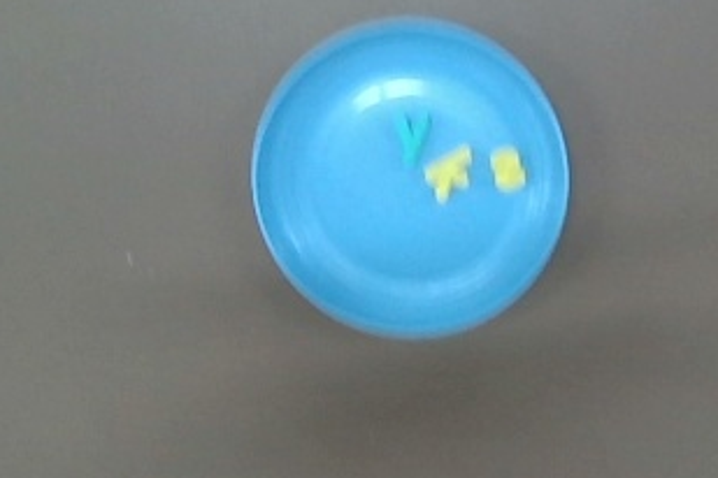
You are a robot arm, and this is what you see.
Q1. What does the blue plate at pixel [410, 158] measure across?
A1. 198 mm

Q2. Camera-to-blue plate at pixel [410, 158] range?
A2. 575 mm

